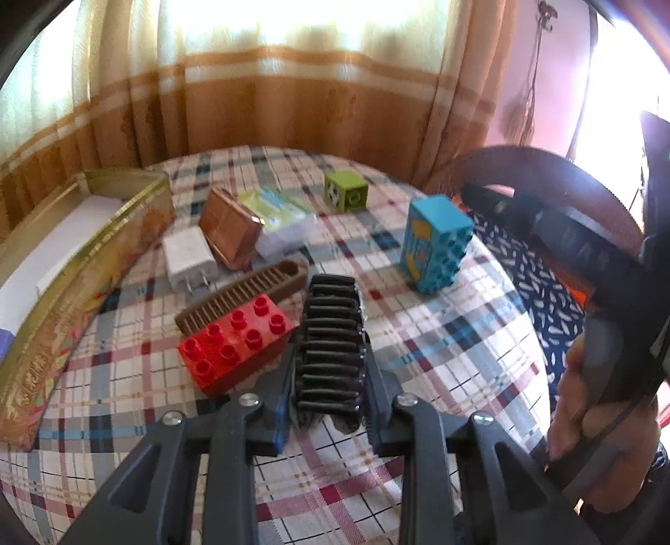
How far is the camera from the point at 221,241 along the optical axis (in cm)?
18.5

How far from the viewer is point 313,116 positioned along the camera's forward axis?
45.3 centimetres

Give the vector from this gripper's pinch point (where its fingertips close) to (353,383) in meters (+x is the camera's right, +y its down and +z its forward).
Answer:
(0.009, 0.000, -0.043)

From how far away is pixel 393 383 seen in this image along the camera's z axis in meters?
0.09

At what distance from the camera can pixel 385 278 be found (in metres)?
0.20

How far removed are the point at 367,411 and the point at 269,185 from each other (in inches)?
10.85

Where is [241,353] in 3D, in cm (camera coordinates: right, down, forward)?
(-4.5, 3.5, 12.6)

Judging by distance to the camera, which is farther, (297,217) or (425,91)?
(425,91)

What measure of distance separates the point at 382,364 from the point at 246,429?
99mm

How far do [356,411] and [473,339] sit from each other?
0.12 meters

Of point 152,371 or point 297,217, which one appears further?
point 297,217

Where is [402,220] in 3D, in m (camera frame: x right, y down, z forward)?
(0.077, -0.068, 0.250)

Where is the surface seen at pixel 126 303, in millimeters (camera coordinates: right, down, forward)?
(-158, 13, 155)

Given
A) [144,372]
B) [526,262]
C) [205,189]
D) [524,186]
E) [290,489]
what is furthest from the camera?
[524,186]

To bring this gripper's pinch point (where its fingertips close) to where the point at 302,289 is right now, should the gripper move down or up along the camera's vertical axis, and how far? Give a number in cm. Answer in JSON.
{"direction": "up", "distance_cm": 3.3}

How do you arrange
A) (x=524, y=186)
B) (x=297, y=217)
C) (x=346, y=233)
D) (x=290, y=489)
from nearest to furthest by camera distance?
(x=290, y=489)
(x=297, y=217)
(x=346, y=233)
(x=524, y=186)

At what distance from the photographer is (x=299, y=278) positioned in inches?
6.72

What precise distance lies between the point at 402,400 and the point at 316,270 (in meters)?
0.14

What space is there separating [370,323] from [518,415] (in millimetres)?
121

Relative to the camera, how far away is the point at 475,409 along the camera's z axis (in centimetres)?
12.0

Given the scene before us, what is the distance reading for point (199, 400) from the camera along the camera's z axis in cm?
11.9

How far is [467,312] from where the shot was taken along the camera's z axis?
0.17 m

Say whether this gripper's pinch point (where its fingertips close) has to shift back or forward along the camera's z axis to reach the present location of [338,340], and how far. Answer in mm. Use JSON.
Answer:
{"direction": "back", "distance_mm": 28}

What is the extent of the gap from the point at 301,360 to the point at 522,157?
2.146ft

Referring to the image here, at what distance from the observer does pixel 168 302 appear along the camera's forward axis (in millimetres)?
161

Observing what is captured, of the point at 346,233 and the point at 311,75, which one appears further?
the point at 311,75

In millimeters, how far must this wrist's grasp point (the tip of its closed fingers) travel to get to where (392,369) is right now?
42
